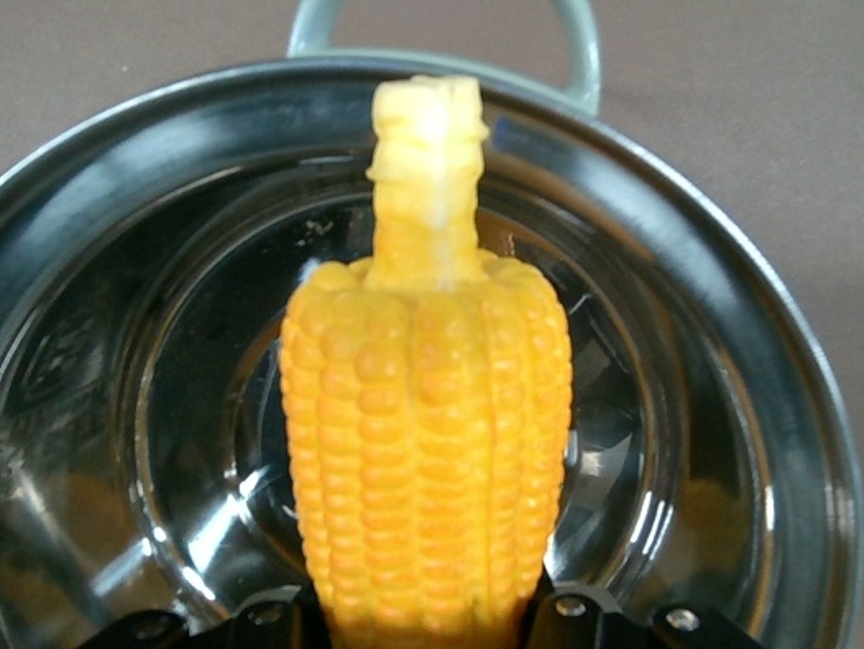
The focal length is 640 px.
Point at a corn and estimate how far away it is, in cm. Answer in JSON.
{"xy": [424, 349], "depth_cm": 9.8}
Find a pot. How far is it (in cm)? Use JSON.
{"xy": [128, 263], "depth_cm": 16.6}
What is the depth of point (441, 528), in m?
0.10
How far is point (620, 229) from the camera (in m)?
0.14
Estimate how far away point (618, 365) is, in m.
0.22
